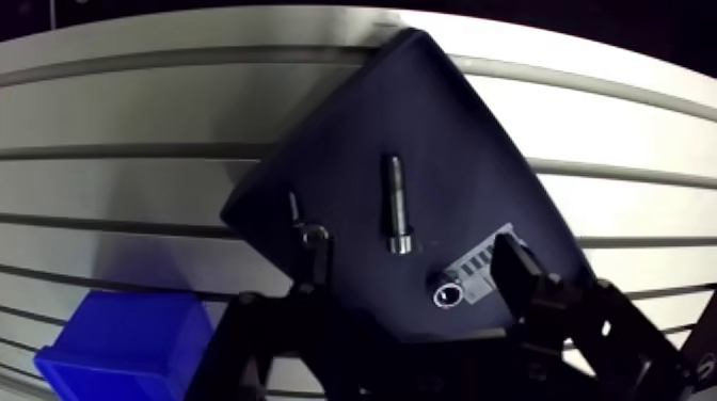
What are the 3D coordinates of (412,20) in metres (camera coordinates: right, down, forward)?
(0.032, -0.085, 0.175)

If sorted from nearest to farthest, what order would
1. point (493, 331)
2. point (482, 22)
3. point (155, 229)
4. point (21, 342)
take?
point (482, 22)
point (155, 229)
point (493, 331)
point (21, 342)

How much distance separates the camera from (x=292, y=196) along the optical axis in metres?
0.21

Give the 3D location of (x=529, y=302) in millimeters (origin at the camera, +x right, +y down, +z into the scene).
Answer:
(60, 31, 119)

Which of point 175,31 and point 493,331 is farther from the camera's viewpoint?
point 493,331

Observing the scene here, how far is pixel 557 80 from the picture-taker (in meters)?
0.19

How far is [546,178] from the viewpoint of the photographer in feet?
0.69

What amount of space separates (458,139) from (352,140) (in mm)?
52

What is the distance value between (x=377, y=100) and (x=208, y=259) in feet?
0.45

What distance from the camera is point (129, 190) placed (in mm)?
216

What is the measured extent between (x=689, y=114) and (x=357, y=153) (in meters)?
0.22

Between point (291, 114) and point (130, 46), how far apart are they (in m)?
0.09

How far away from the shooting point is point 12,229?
231 millimetres

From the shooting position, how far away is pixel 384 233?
0.721 feet

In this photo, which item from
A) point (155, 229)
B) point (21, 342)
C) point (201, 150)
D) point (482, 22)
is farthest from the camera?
point (21, 342)

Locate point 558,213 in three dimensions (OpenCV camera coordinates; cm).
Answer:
(11.0, 0.5, 18.8)

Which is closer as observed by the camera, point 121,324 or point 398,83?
point 398,83

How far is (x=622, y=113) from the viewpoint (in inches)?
7.48

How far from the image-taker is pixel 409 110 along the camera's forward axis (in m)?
0.19

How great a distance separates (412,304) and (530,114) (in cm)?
13.1

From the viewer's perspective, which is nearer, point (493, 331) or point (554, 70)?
point (554, 70)

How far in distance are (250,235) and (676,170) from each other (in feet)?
0.89

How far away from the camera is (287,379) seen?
0.948ft
